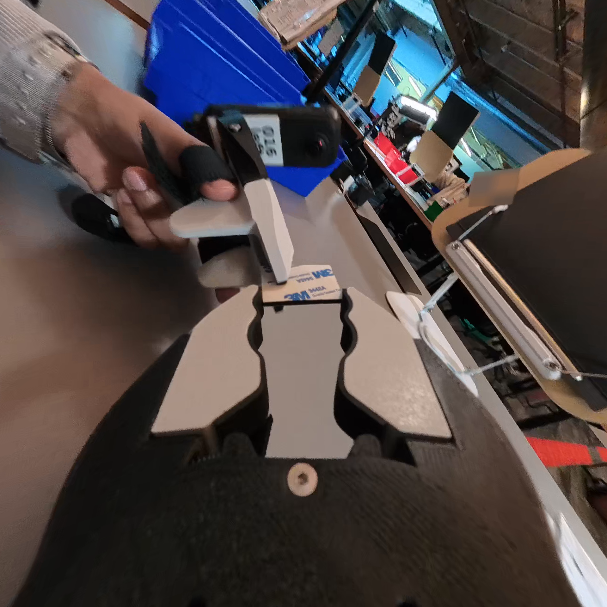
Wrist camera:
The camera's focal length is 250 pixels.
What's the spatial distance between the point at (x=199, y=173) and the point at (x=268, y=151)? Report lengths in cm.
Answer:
10.4cm
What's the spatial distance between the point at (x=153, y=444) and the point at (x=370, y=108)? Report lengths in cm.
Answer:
439.8cm
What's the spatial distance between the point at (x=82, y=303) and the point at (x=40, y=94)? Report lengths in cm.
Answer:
12.5cm
